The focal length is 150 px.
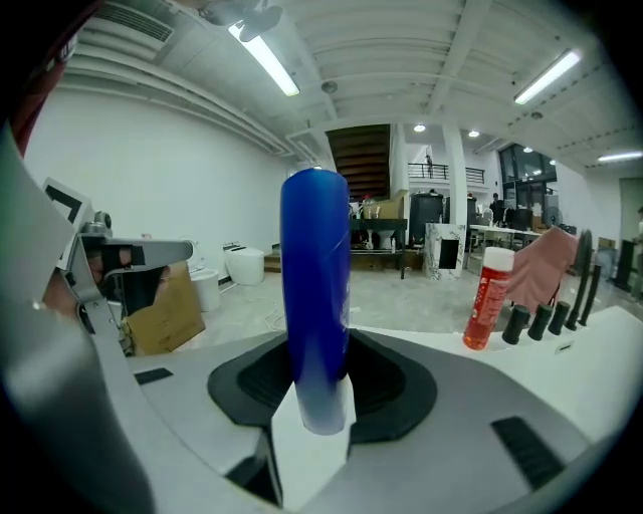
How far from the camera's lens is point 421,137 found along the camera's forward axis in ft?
17.33

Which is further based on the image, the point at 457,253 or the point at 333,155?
the point at 333,155

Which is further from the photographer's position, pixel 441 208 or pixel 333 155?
pixel 333 155

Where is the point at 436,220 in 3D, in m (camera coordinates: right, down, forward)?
(2.027, -0.580, 2.293)

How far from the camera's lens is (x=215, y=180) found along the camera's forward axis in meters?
1.89

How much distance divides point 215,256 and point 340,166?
3.36 m

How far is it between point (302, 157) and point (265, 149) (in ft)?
4.08

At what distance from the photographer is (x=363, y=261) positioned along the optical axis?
2.63 m

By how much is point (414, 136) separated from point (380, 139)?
5153mm

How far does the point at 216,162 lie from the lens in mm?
1843

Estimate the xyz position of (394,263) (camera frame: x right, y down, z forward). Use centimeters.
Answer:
(125.6, 18.6, 250.1)

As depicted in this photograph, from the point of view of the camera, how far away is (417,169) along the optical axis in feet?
22.47

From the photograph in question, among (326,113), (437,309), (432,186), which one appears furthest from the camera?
(432,186)

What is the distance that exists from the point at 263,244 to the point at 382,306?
2.62 m

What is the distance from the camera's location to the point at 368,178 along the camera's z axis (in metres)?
3.70

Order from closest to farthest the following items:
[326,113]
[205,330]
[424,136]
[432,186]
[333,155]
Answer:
[205,330]
[326,113]
[333,155]
[424,136]
[432,186]

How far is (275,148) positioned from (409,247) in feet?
11.61

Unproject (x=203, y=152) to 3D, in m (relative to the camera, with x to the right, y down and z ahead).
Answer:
(-1.711, -1.451, 1.595)

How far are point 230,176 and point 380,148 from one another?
3093 mm

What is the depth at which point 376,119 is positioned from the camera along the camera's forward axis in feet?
6.84

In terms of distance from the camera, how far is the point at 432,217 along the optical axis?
2.31 metres

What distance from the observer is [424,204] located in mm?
2320

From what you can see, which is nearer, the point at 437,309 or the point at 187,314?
the point at 187,314
